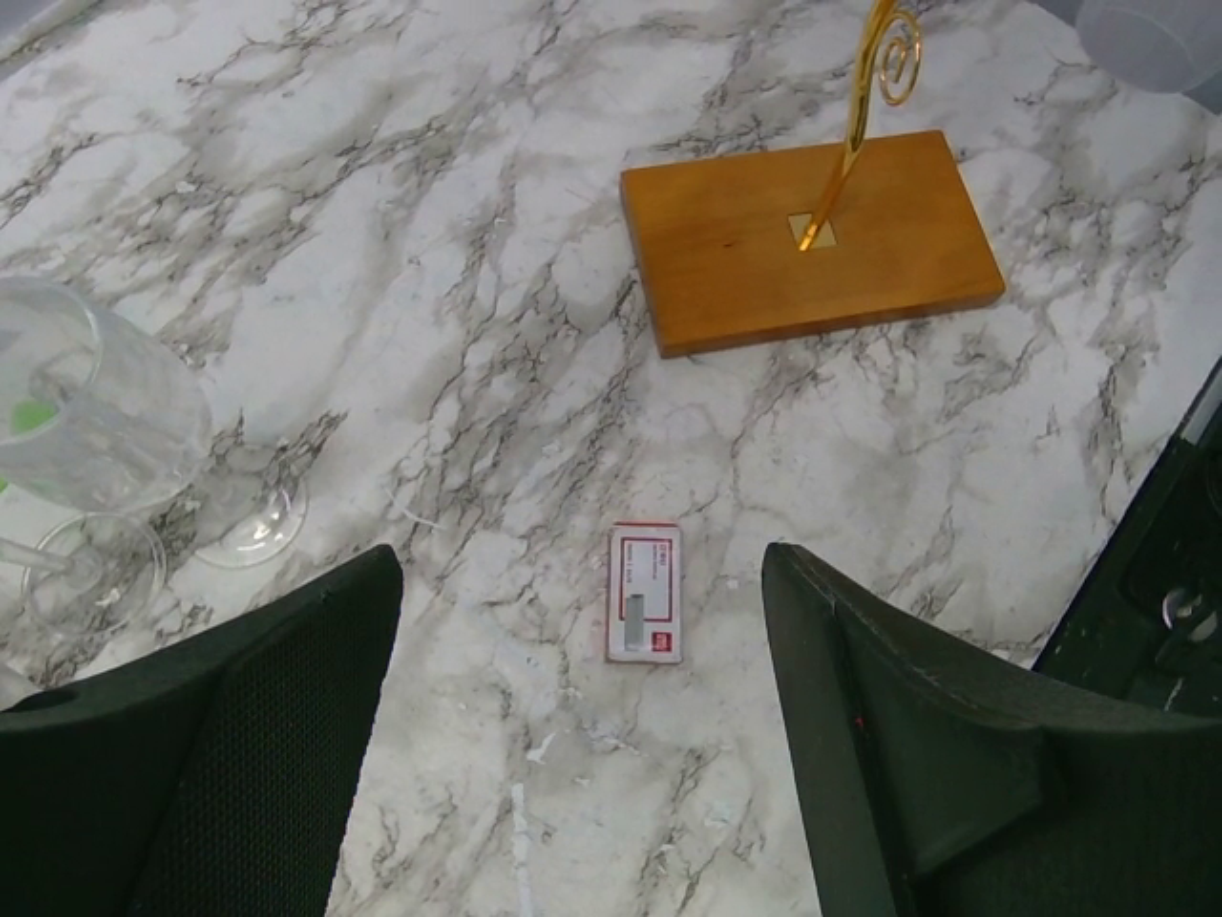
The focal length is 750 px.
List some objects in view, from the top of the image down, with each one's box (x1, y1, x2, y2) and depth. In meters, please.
wooden board: [621, 132, 1004, 357], 0.436 m
clear wine glass: [0, 279, 307, 567], 0.233 m
clear wine glass: [0, 514, 166, 636], 0.380 m
small white red box: [605, 522, 682, 663], 0.377 m

